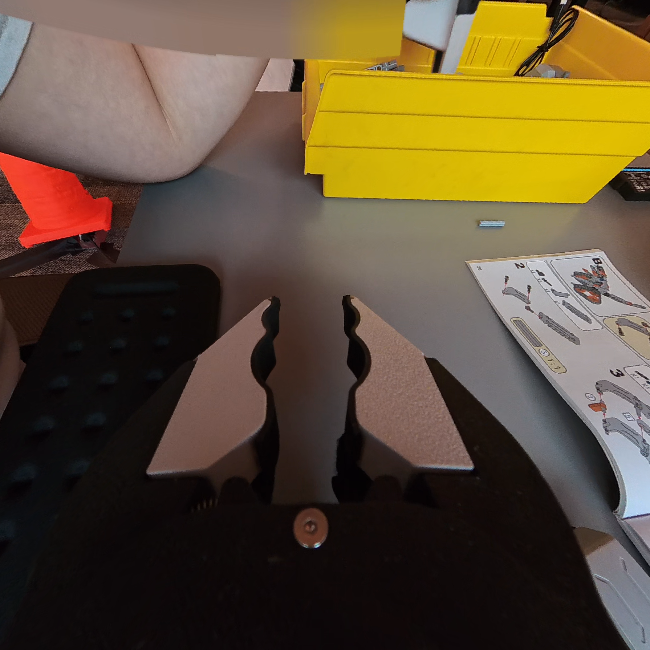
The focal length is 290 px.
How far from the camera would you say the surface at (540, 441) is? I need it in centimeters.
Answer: It's about 17.2 centimeters away.
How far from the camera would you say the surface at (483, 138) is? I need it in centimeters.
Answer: It's about 23.6 centimeters away.
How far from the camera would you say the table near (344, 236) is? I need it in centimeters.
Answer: It's about 25.6 centimeters away.
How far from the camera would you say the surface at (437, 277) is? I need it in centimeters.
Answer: It's about 23.7 centimeters away.
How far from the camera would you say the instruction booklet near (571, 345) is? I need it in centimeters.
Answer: It's about 19.9 centimeters away.
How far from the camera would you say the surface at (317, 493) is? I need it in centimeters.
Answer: It's about 15.0 centimeters away.
